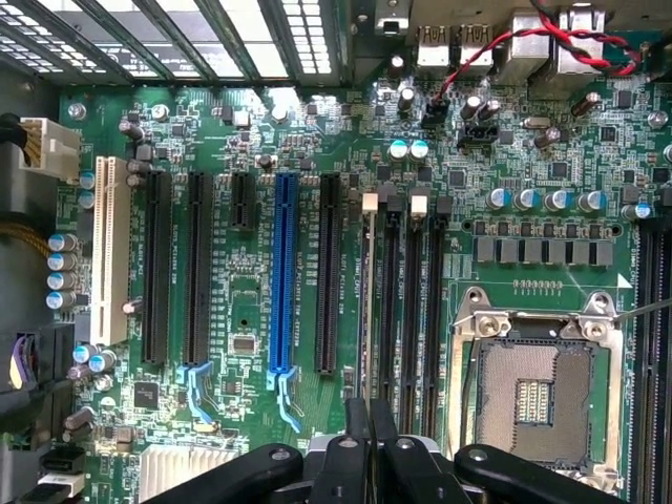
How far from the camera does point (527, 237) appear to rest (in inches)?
7.37

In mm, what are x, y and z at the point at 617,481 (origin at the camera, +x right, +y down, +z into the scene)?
(127, 101, 184)

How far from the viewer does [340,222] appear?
0.19 meters

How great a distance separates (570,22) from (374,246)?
0.12m

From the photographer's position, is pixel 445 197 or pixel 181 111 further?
pixel 181 111

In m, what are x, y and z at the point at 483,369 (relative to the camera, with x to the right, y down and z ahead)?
(0.068, 0.051, 0.188)

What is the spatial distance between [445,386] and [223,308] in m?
0.11

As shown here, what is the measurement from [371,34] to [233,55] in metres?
0.06

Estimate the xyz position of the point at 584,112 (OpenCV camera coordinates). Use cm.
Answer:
(11.2, -6.5, 18.3)

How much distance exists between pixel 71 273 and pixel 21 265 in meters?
0.02

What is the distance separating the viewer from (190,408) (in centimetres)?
18.3

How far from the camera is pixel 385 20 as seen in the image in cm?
16.6

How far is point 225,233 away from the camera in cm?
19.7

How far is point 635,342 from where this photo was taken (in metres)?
0.18

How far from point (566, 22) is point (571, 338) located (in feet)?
0.43

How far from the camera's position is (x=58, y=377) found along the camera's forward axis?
189 mm

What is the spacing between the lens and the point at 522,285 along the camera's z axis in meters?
0.19

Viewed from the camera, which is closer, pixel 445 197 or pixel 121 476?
pixel 445 197

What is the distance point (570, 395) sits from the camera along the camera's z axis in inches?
7.32

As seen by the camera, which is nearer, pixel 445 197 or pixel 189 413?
pixel 445 197

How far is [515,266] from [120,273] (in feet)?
0.60
